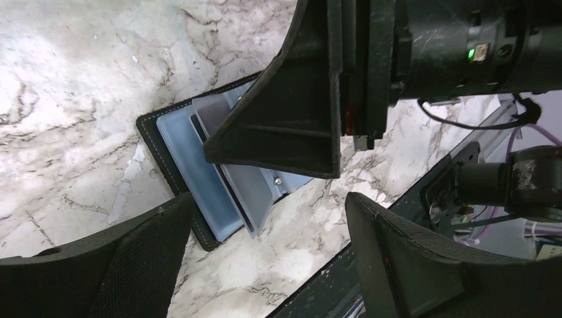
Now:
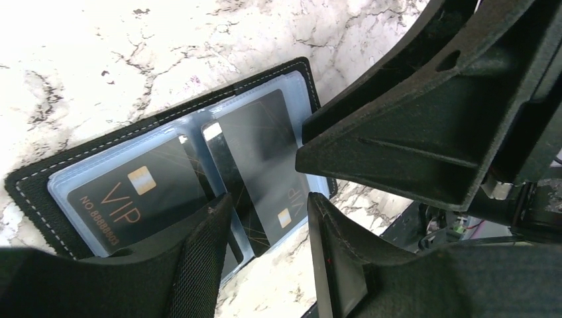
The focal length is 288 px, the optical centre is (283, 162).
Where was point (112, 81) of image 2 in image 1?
[198, 67]
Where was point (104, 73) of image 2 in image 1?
[194, 62]
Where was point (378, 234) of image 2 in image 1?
[384, 208]
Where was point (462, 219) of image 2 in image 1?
[466, 211]
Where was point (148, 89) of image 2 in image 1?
[216, 73]
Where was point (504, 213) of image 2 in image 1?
[495, 192]
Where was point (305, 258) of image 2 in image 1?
[323, 212]
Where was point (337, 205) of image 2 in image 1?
[344, 173]
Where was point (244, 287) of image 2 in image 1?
[277, 224]
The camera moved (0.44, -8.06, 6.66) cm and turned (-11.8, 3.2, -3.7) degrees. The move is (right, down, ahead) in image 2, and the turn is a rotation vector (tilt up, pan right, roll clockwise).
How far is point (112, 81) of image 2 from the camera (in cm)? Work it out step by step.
Match in image 1: (198, 67)
Lens distortion: small
Corrected for the turn = (198, 67) rotated by (11.8, -3.2, 3.7) degrees = (180, -14)
Shift in y = -14 - 81 = -95 px
Pixels from centre = -14 - 162 = -176 px
Depth = (focal length * move down - pixels from centre * move ahead) / shift = (288 * (-8.06) - (-176) * 6.66) / (-95) = (-2321.28 - (-1172.16)) / (-95) = -1149.12 / (-95) = 12.1 cm
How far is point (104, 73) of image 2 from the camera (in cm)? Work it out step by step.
Match in image 1: (194, 62)
Lens distortion: small
Corrected for the turn = (194, 62) rotated by (11.8, -3.2, 3.7) degrees = (175, -21)
Shift in y = -21 - 73 = -94 px
Pixels from centre = -21 - 162 = -183 px
Depth = (focal length * move down - pixels from centre * move ahead) / shift = (288 * (-8.06) - (-183) * 6.66) / (-94) = (-2321.28 - (-1218.78)) / (-94) = -1102.5 / (-94) = 11.7 cm
